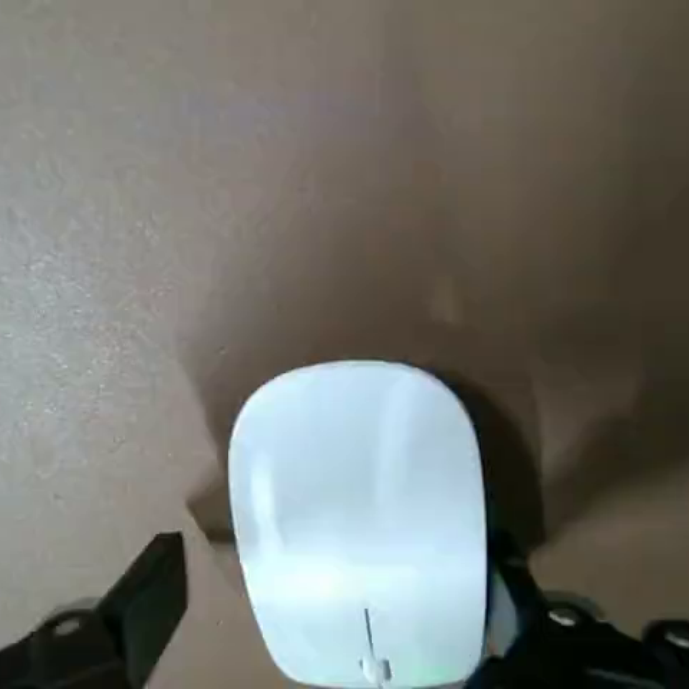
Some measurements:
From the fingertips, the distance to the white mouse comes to 4.1cm.
